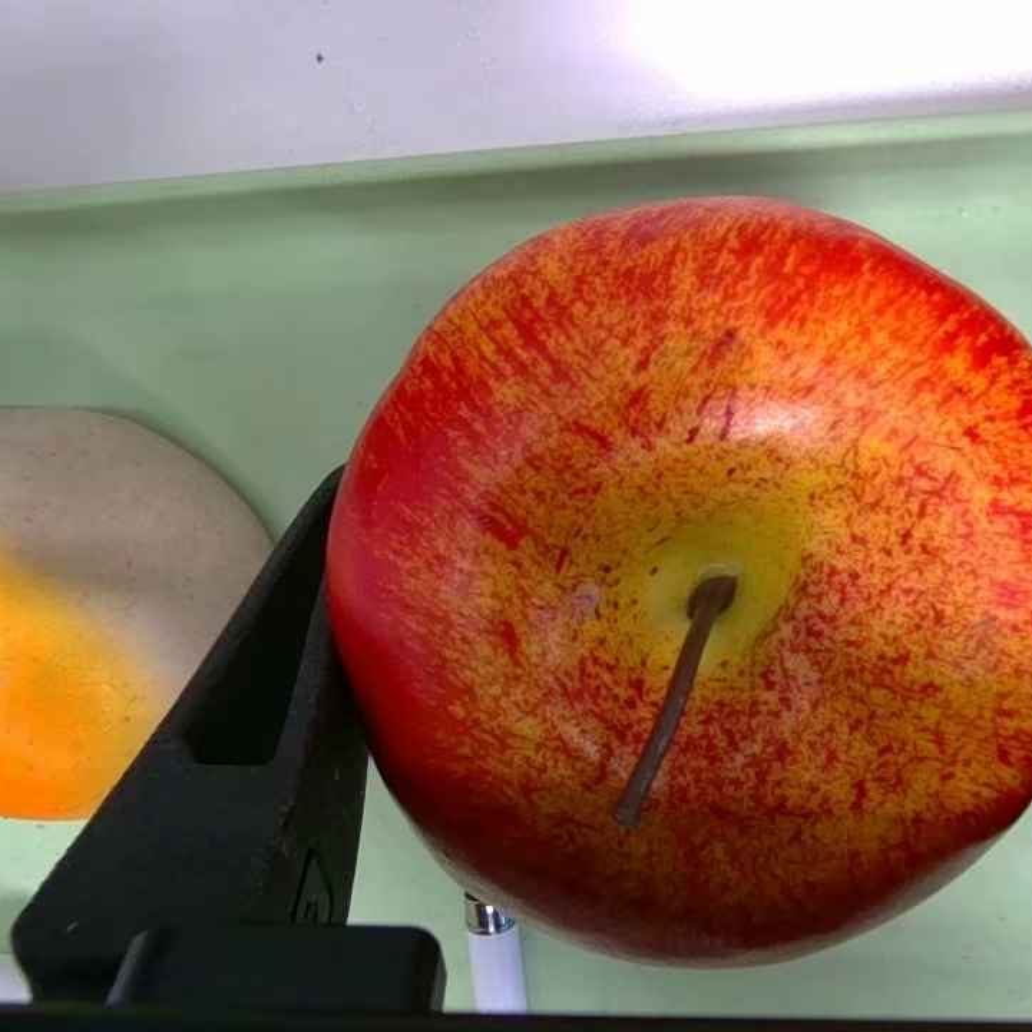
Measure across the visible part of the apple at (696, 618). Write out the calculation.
Physical size ≈ 6.5 cm
Opposite edges: (537, 925), (890, 244)
Size in the image = √((890 − 537)² + (925 − 244)²) = 767 px
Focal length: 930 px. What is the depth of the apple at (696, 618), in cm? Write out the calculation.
Distance from the camera = focal length × physical size ÷ size in the image = 930 × 6.5 ÷ 767 = 7.9 cm
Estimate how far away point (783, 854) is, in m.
0.075
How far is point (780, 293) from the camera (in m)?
0.071
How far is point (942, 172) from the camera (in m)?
0.130
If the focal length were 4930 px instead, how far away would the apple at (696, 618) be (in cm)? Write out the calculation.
Distance from the camera = focal length × physical size ÷ size in the image = 4930 × 6.5 ÷ 767 = 41.8 cm
